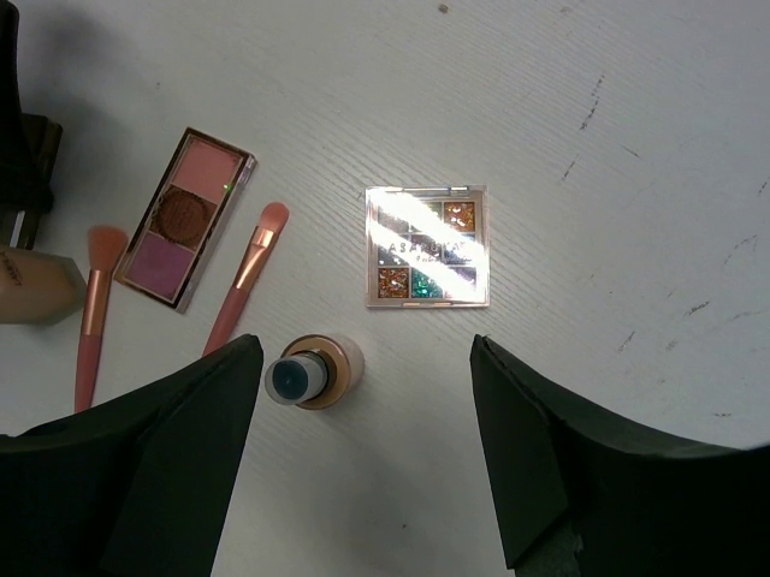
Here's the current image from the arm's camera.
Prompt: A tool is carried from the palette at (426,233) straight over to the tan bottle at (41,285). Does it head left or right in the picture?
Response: Left.

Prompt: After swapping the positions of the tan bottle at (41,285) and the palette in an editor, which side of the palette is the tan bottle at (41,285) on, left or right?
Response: Right.

